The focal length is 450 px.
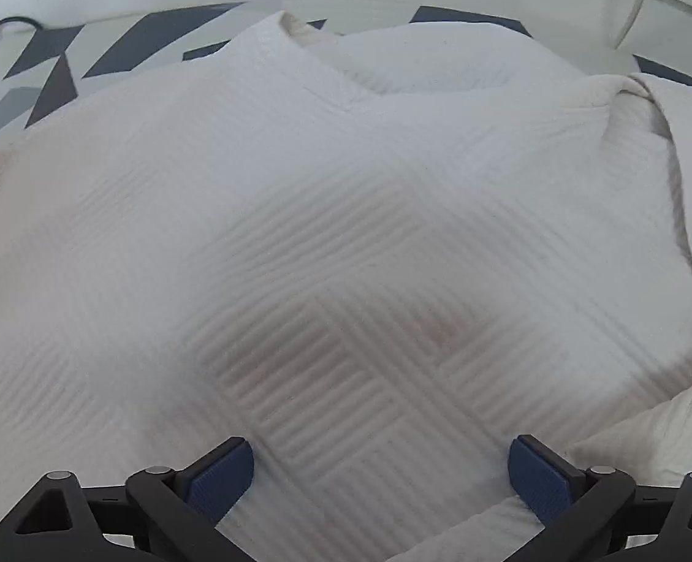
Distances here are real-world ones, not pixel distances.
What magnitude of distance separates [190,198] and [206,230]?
2.8cm

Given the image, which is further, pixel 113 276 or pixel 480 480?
pixel 113 276

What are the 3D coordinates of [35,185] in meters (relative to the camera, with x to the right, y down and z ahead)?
(-0.219, -0.074, 0.266)

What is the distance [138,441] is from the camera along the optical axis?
16.7 cm

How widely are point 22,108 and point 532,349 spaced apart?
17.94 inches

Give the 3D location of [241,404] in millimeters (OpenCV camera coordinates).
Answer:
(-41, 47, 171)

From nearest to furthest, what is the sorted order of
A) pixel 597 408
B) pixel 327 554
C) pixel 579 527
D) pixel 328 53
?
pixel 579 527 < pixel 327 554 < pixel 597 408 < pixel 328 53

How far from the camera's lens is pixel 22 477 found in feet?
0.522

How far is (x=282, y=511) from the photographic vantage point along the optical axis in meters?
0.150

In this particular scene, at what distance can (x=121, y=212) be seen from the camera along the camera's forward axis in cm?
23.6

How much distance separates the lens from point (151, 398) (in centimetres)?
17.5

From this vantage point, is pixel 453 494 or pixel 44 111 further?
pixel 44 111

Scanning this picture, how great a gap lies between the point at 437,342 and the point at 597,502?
0.112 meters

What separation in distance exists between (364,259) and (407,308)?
1.21 inches

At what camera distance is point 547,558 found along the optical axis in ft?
0.182

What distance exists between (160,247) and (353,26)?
0.781 ft

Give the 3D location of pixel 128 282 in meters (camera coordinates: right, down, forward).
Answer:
(-0.106, -0.002, 0.207)

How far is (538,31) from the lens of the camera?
324mm

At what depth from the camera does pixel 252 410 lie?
17.0 cm

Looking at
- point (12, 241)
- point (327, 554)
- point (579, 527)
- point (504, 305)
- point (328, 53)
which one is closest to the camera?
point (579, 527)

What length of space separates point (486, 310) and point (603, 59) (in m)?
0.277

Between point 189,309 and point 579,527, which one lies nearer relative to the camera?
point 579,527

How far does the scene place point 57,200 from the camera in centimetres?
25.3
